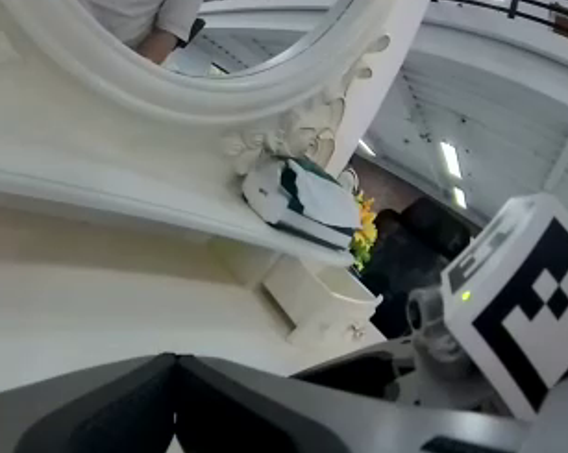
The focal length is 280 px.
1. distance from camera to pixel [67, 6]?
13.4 centimeters
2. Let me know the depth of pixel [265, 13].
306.0 centimeters
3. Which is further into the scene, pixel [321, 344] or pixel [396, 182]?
pixel [396, 182]
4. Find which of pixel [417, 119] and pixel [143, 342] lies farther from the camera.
pixel [417, 119]
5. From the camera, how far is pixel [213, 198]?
29.3 centimeters
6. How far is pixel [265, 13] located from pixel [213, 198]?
378.4 centimeters
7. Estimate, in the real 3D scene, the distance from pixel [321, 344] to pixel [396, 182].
616.1 centimeters
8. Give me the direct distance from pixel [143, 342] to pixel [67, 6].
27.4 centimeters
